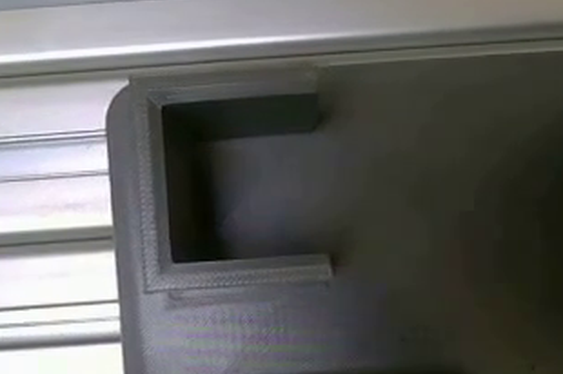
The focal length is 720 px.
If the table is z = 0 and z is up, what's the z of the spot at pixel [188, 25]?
approx. 0 mm
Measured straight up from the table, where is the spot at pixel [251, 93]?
approx. 41 mm
